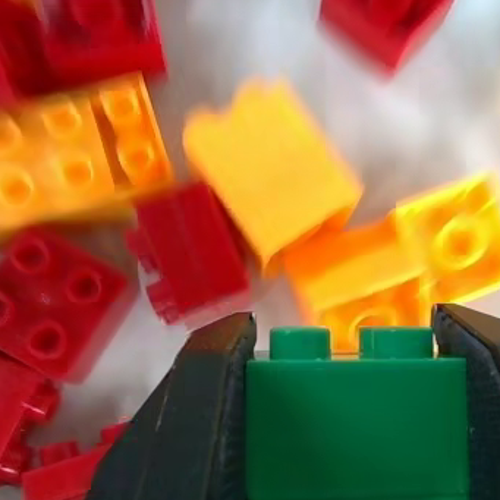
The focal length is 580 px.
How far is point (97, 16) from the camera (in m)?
0.149
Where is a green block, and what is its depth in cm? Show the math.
Location: (370, 425)
Edge pixels: (357, 359), (357, 497)
Size in the image = 497 - 359 = 138 px
True size ≈ 1.9 cm
Distance from the camera = focal length · true size / size in the image = 580 · 1.9 / 138 = 8.0 cm
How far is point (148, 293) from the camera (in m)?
0.140
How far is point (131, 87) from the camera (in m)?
0.146
